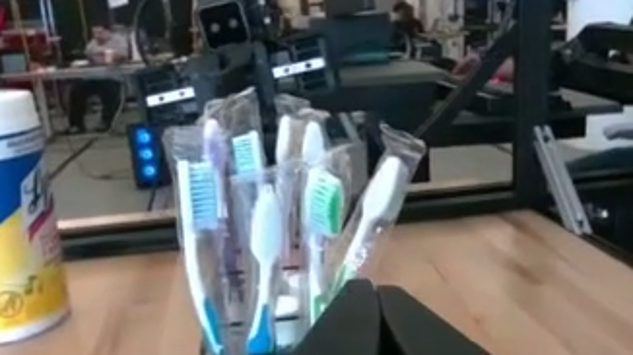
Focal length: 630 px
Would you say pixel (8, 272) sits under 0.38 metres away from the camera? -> Nope
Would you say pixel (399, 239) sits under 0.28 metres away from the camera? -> Nope
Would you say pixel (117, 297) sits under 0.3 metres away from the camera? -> Nope
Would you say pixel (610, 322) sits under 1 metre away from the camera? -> Yep
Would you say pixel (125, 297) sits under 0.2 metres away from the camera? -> Nope
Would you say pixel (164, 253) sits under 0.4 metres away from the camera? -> Nope
